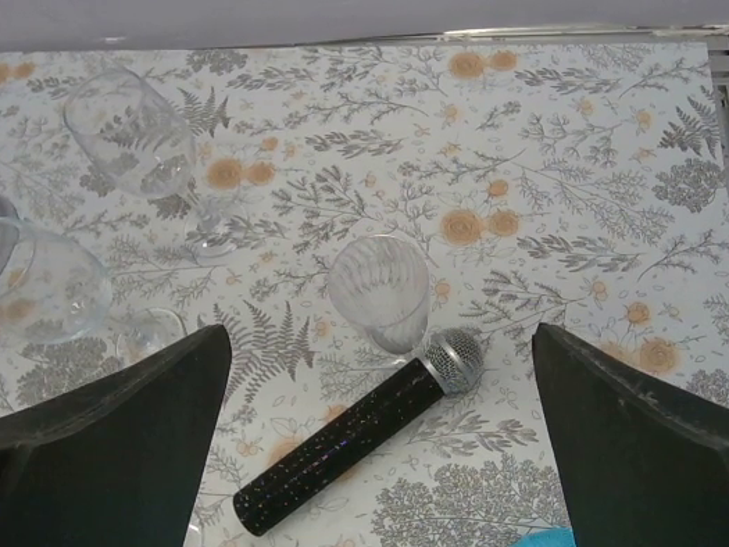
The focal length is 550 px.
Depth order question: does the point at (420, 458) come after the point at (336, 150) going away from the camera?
no
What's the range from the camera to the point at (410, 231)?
That's 53 cm.
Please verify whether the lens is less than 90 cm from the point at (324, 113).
yes
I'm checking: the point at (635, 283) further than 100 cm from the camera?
no
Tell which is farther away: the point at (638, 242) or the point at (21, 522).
It's the point at (638, 242).
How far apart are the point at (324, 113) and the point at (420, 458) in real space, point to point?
Just about 38 cm.
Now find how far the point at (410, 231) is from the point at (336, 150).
Close to 13 cm.
